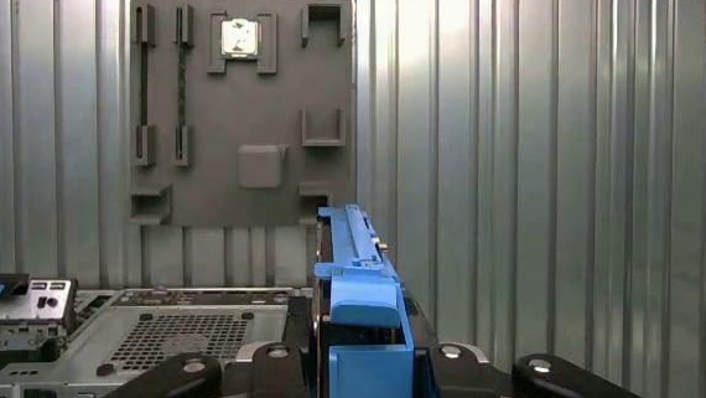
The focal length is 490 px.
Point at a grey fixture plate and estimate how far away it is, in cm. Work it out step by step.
Position in the image: (239, 110)
Edges: (130, 110), (352, 110)
Size in the image = 352 - 130 = 222 px
Physical size ≈ 20.5 cm
Depth = focal length · physical size / size in the image = 490 · 20.5 / 222 = 45.2 cm
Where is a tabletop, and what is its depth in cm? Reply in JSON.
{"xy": [524, 137], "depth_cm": 48.4}
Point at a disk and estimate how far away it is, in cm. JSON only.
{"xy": [358, 290], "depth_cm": 12.8}
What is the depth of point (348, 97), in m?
0.467
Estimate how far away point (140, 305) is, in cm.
41.7
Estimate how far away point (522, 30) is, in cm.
48.1
